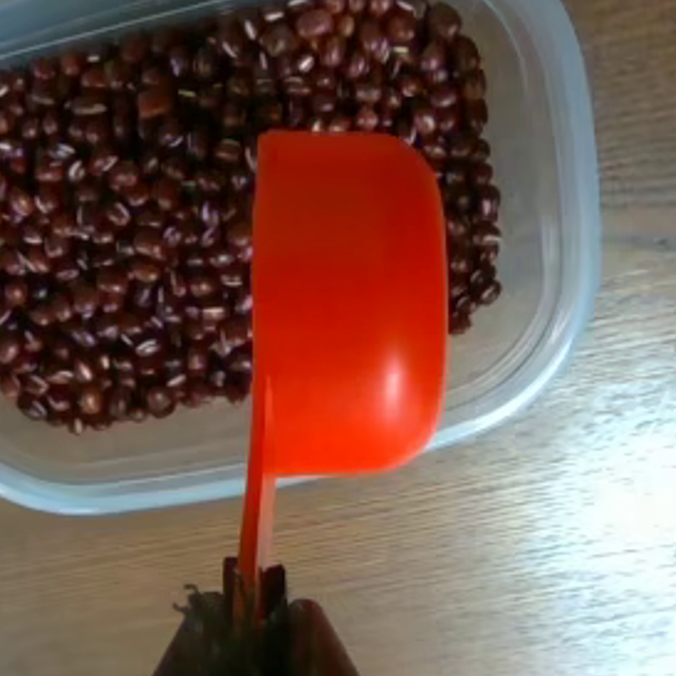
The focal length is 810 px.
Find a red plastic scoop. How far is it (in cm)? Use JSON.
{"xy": [352, 261], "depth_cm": 10.8}
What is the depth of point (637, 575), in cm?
29.5
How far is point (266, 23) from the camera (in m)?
0.175
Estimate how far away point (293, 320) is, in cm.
10.7
